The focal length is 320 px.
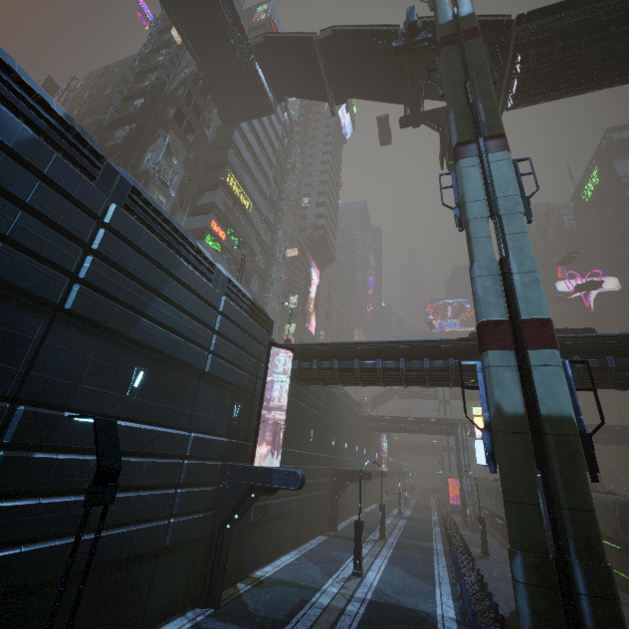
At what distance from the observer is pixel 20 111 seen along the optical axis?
7854 mm

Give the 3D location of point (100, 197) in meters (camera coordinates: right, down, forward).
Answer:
(-6.17, -3.36, 9.17)

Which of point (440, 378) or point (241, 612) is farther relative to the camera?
point (440, 378)

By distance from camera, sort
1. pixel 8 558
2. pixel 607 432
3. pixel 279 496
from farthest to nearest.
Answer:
pixel 607 432
pixel 279 496
pixel 8 558

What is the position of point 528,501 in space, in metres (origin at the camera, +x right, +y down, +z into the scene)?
(5.83, 5.07, 8.64)

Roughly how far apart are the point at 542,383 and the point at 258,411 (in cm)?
1233

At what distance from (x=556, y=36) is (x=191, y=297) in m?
25.5

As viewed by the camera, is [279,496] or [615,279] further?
[615,279]

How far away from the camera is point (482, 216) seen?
12.7 meters

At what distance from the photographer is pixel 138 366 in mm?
10352

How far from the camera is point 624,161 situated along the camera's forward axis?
75363mm

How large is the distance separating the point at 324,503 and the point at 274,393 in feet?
48.7

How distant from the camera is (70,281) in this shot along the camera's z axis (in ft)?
28.1

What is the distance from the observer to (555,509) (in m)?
8.77

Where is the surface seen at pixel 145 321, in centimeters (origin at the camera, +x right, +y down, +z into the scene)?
(-553, 25, 1045)

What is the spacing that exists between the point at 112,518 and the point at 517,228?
16431mm

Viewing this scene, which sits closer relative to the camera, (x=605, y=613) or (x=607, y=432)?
(x=605, y=613)

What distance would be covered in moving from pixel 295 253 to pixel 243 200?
25939 mm

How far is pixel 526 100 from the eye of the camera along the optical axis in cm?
2096

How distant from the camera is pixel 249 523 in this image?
52.3 feet

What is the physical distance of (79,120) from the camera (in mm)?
34109

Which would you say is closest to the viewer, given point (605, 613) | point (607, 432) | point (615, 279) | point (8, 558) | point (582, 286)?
point (8, 558)

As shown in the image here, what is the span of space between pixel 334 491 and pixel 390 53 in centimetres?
3540
